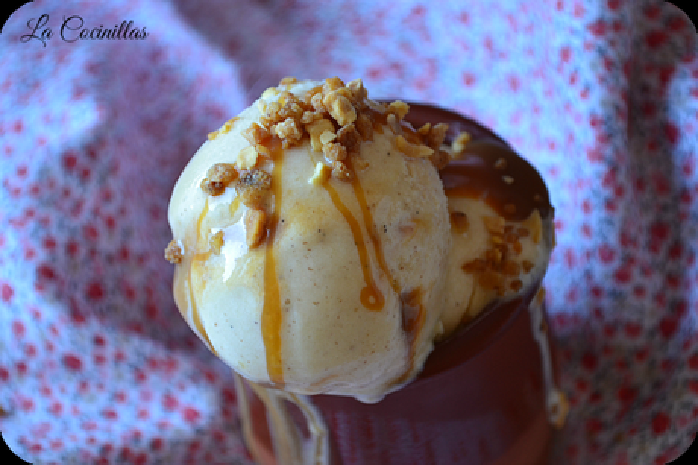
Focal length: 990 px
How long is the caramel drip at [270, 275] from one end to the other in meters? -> ~0.048 metres
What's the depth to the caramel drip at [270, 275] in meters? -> ~0.194 metres
